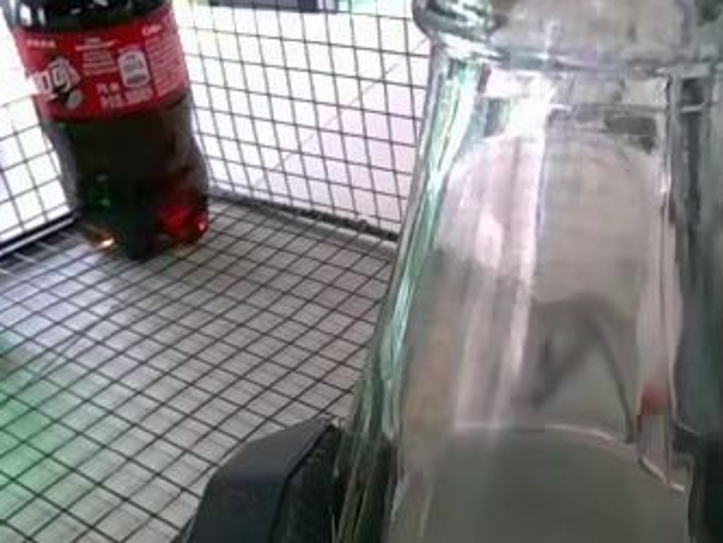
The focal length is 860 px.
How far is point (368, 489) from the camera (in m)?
0.087
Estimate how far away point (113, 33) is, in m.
0.308
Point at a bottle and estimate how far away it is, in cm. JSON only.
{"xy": [90, 11], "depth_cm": 30.2}
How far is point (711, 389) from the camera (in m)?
0.083
